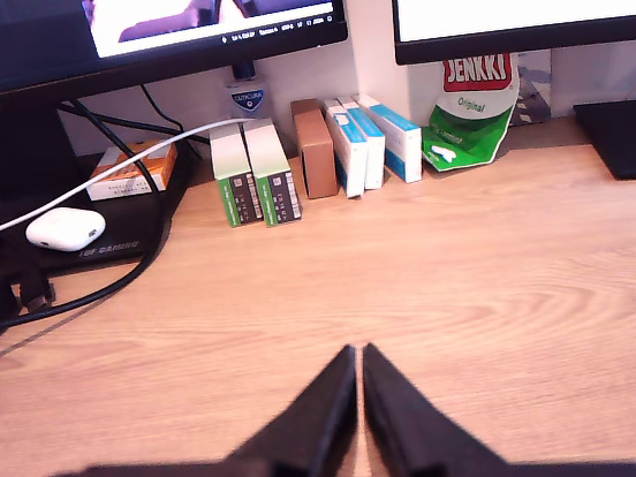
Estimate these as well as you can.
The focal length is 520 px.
I'd like the distance from the camera to the spot at pixel (428, 143). 529 mm or so.
camera to the spot at pixel (212, 229) distance pls Roughly 477 mm.
What's the distance between the spot at pixel (428, 203) and the spot at pixel (6, 444)? Estimated: 346 mm.
The spot at pixel (428, 203) is how far from the camera? Somewhere near 458 mm.
